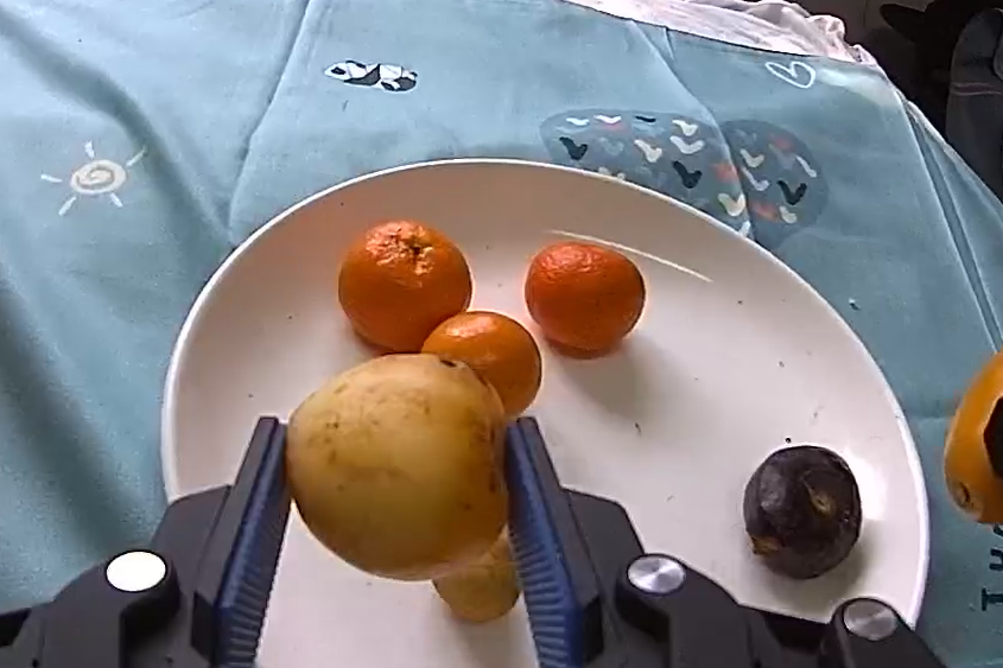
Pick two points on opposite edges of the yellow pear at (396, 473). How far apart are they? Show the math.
Actual span ≈ 3.7 cm
Opposite edges: (395, 355), (398, 580)
Span in pixels = √((398 − 395)² + (580 − 355)²) = 225 px
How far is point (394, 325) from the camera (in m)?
0.24
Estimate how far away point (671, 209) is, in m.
0.31
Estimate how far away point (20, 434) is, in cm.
20.5
